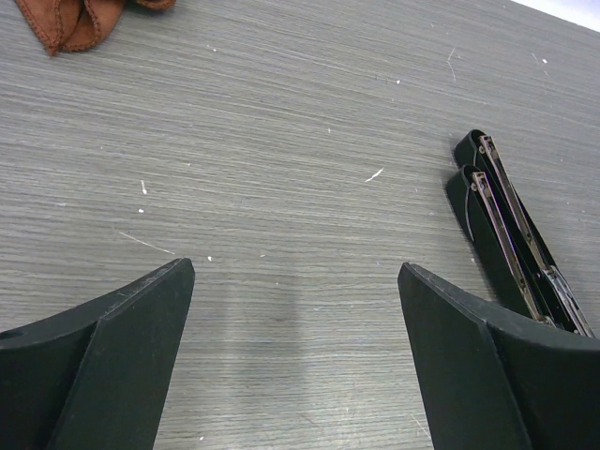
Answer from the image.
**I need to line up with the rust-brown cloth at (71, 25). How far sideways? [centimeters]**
The lateral shift required before the jaws line up with the rust-brown cloth at (71, 25) is 16.4 cm to the left.

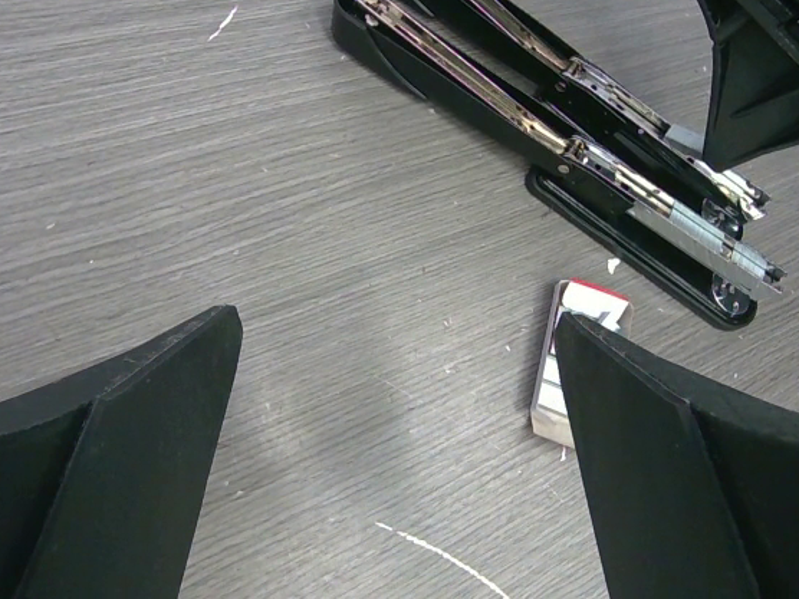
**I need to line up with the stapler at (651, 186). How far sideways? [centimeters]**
The lateral shift required before the jaws line up with the stapler at (651, 186) is 13.1 cm to the right.

